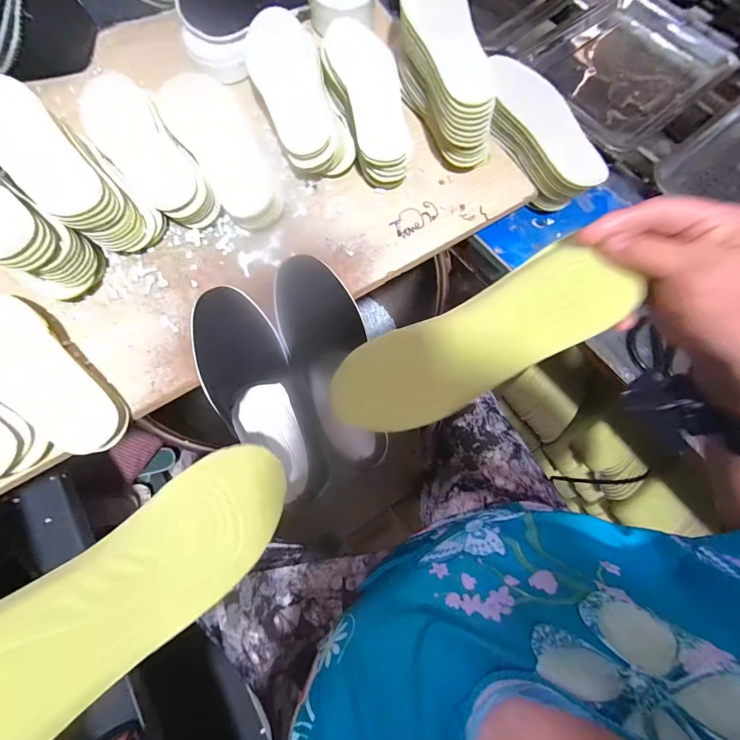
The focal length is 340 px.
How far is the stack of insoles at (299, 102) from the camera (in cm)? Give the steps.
Opposite edges: (264, 9), (328, 176)
Physical size ≈ 26.0 cm
Size in pixels = sqrt((328 - 264)^2 + (176 - 9)^2) = 179 px
Distance = focal length * physical size / size in pixels = 340 * 26.0 / 179 = 49.4 cm
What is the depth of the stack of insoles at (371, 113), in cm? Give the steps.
Opposite edges: (342, 17), (398, 186)
Physical size ≈ 26.1 cm
Size in pixels = sqrt((398 - 342)^2 + (186 - 17)^2) = 178 px
Distance = focal length * physical size / size in pixels = 340 * 26.1 / 178 = 49.9 cm
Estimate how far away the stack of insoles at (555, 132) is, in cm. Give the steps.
Opposite edges: (490, 55), (574, 198)
Physical size ≈ 25.3 cm
Size in pixels = sqrt((574 - 490)^2 + (198 - 55)^2) = 166 px
Distance = focal length * physical size / size in pixels = 340 * 25.3 / 166 = 51.8 cm
